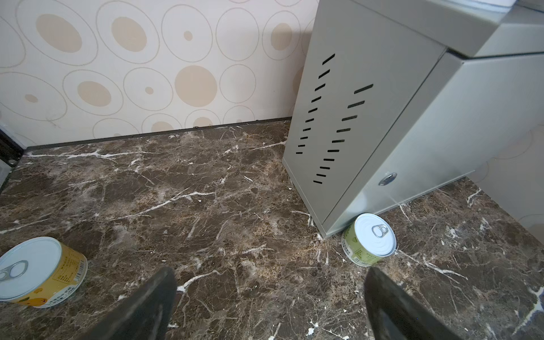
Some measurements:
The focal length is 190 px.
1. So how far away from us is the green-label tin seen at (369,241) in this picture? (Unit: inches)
13.3 in
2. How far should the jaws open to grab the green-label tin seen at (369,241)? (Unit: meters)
0.095 m
